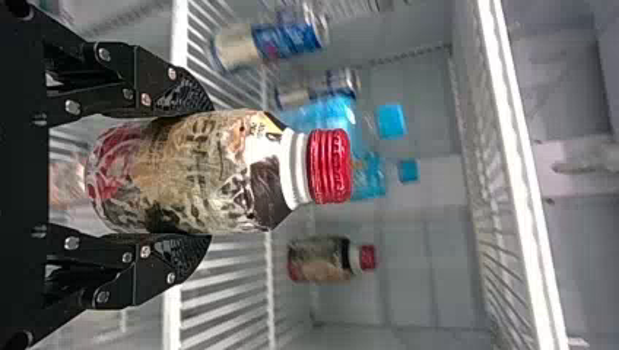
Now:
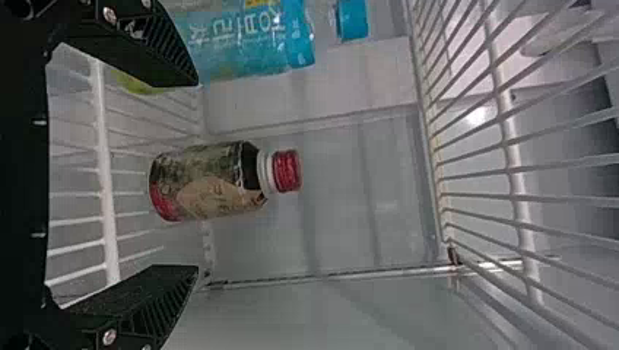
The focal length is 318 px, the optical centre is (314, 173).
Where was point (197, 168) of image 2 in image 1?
[314, 253]
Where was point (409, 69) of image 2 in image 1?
[461, 179]
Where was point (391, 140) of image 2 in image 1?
[449, 230]
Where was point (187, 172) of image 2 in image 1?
[308, 255]
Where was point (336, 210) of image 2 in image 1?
[405, 279]
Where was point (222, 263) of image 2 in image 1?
[323, 310]
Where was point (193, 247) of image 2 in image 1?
[305, 296]
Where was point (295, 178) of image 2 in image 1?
[373, 264]
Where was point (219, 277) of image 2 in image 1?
[319, 319]
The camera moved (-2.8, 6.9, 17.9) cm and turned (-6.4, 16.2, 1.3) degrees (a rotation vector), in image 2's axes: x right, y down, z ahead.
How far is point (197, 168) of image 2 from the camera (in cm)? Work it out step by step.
Match in image 1: (314, 253)
Lens distortion: small
Without the rotation = (314, 253) rotated by (6.4, -16.2, -1.3) degrees = (224, 219)
Disparity in y = 219 - 168 = 51 px
Pixels from centre = 219 - 173 = 46 px
Depth = (focal length * move down - pixels from centre * move ahead) / disparity = (318 * 6.9 - 46 * 17.9) / 51 = (2194.2 - 823.4) / 51 = 1370.8 / 51 = 26.9 cm
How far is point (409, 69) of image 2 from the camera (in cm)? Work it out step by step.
Match in image 1: (461, 179)
Lens distortion: small
Without the rotation = (461, 179) rotated by (6.4, -16.2, -1.3) degrees = (362, 142)
Disparity in y = 142 - 69 = 73 px
Pixels from centre = 142 - 173 = -31 px
Depth = (focal length * move down - pixels from centre * move ahead) / disparity = (318 * 6.9 - (-31) * 17.9) / 73 = (2194.2 - (-554.9)) / 73 = 2749.1 / 73 = 37.7 cm
